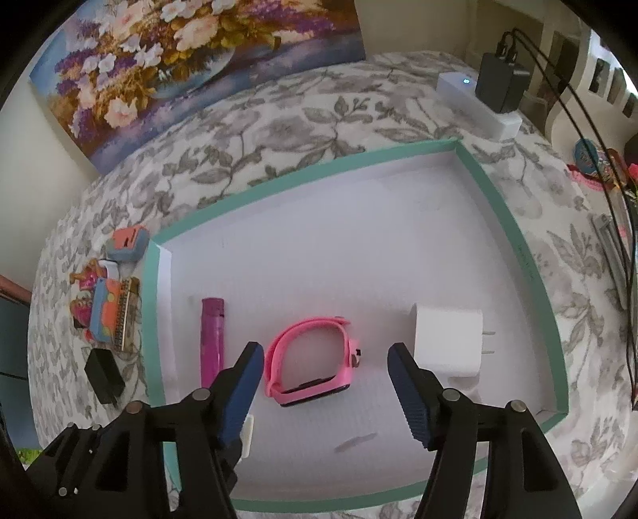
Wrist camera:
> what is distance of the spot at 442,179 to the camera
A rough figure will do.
Looks like 18 cm.
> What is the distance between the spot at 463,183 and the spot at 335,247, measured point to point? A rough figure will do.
approx 13 cm
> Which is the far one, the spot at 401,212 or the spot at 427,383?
The spot at 401,212 is deeper.
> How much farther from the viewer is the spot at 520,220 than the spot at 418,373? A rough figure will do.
Depth difference is 7 cm.
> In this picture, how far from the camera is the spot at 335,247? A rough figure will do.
Approximately 18 cm.
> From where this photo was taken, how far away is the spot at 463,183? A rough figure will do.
The camera is 17 cm from the spot at 463,183.
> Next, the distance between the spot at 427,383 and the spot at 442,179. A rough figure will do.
About 17 cm apart.
